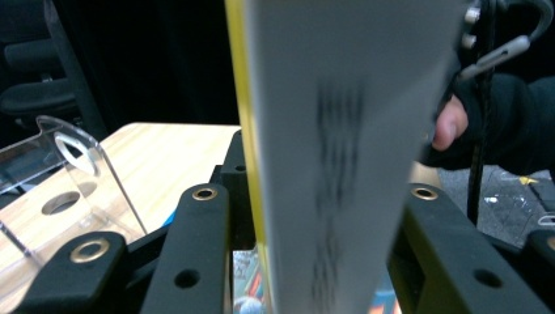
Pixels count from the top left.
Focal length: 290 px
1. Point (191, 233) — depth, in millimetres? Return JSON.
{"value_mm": 61}
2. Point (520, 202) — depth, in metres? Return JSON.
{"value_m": 1.173}
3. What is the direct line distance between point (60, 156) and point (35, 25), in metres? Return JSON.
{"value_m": 2.046}
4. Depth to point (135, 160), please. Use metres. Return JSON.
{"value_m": 0.491}
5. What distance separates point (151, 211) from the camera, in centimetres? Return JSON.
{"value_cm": 37.6}
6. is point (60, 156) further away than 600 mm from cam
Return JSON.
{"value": false}
